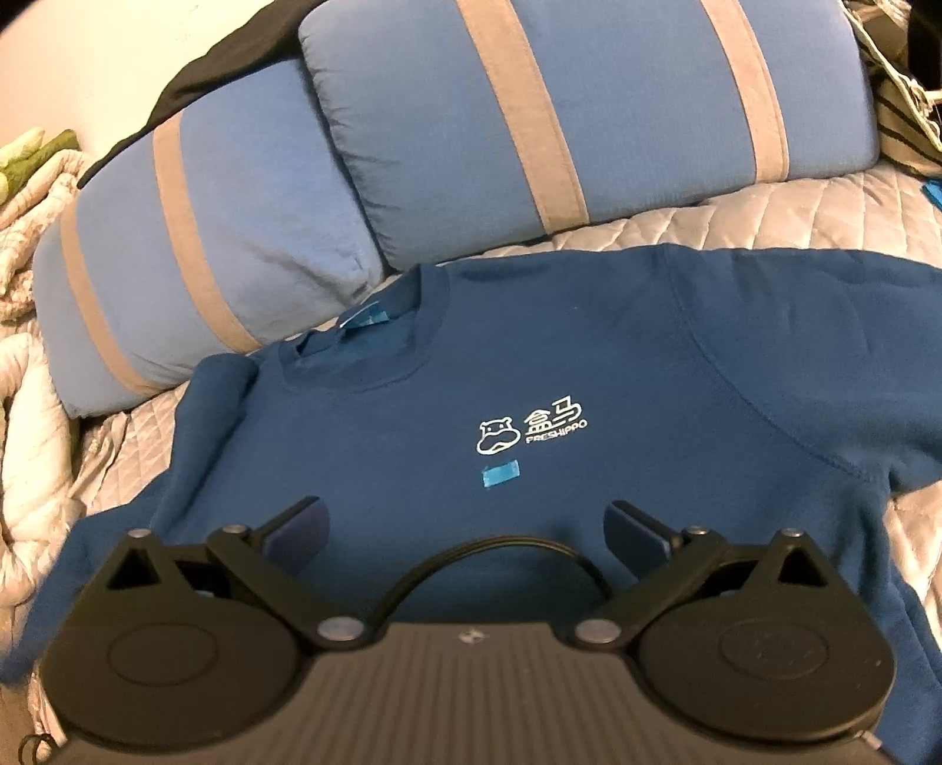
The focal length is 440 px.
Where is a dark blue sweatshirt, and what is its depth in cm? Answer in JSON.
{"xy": [740, 394], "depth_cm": 18.4}
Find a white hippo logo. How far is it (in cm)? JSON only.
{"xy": [498, 434], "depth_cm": 23.9}
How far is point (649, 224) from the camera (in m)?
0.330
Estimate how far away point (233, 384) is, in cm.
35.0
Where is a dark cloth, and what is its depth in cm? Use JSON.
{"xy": [263, 49], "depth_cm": 31.2}
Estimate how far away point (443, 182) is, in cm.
34.6
